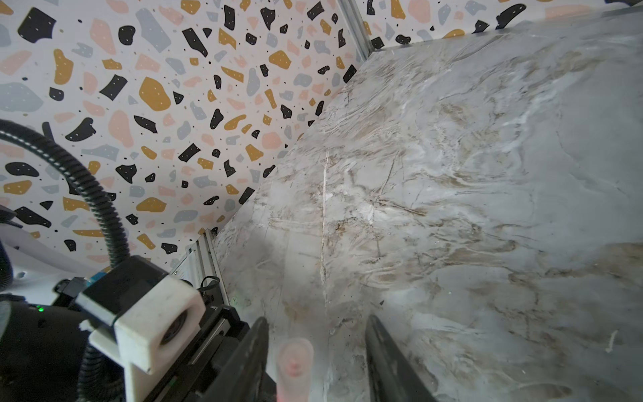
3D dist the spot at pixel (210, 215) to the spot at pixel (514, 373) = 27.0 inches
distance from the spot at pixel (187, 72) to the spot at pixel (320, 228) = 18.6 inches
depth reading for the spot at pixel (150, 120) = 20.9 inches
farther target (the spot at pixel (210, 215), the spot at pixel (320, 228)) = The spot at pixel (210, 215)
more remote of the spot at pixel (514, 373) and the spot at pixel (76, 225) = The spot at pixel (76, 225)
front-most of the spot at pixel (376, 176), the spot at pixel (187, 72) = The spot at pixel (376, 176)
